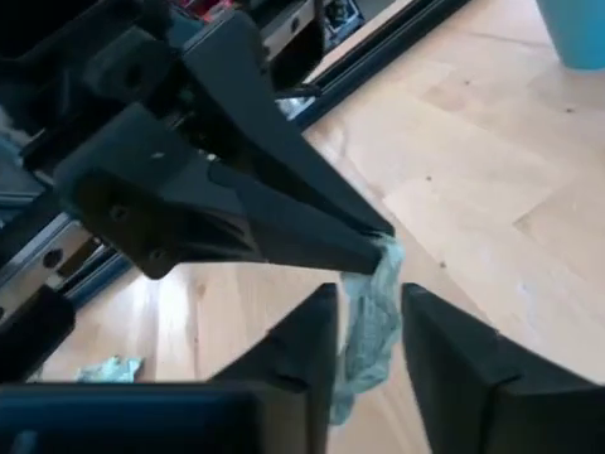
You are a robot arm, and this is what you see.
### Point to a crumpled pale green Stevia sachet, then give the depth in meters. (Use "N/A" if it's out of view.)
x=371, y=314, 0.101m

